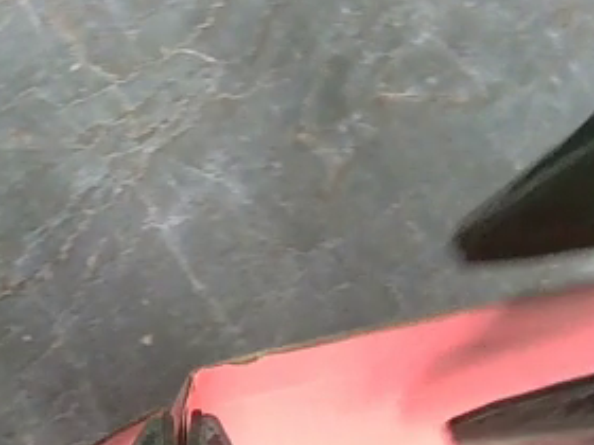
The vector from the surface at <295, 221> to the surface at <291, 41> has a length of 6cm.
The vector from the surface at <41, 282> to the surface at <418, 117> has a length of 15cm.
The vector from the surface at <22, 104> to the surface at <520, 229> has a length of 14cm.
